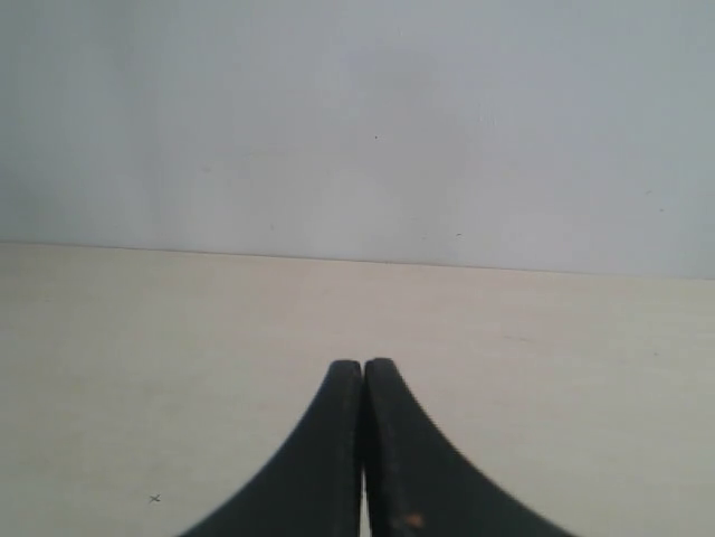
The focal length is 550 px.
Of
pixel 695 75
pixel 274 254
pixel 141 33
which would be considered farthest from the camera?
pixel 274 254

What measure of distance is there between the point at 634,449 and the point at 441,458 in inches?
15.90

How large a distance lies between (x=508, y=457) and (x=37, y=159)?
751 millimetres

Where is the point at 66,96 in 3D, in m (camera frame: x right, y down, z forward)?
(-0.383, -0.199, 0.736)

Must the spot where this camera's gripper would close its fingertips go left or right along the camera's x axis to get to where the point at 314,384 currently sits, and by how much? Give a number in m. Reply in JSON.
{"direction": "left", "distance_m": 0.040}

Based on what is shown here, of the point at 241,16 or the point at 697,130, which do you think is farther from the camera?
the point at 241,16

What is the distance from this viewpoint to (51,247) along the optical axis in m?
0.858

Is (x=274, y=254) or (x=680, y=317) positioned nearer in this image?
(x=680, y=317)

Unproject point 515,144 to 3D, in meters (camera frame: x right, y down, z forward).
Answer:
(0.172, -0.110, 0.596)

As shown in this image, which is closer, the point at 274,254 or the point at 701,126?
the point at 701,126

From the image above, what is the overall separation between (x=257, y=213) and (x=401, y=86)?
0.862 feet

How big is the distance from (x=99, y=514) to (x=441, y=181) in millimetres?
460

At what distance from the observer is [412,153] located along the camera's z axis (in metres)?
0.635

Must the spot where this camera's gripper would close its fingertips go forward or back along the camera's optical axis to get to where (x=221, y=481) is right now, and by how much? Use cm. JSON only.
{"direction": "forward", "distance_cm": 30.3}

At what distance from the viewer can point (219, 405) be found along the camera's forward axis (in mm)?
500

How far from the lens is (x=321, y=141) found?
660mm

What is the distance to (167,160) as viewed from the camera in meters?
0.740

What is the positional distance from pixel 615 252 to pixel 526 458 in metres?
0.307

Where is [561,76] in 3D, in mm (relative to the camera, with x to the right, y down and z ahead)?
(203, -169, 550)

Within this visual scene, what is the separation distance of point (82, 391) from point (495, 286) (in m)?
0.446

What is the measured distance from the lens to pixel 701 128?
1.761 ft

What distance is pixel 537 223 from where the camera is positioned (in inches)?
24.89

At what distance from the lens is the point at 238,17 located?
0.615 m

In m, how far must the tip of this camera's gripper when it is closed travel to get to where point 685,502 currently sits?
0.357

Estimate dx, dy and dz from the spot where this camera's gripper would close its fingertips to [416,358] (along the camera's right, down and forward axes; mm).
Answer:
(57, 74, 412)

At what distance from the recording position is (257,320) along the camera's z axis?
0.621 metres

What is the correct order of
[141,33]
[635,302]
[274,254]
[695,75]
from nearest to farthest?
[695,75], [635,302], [141,33], [274,254]
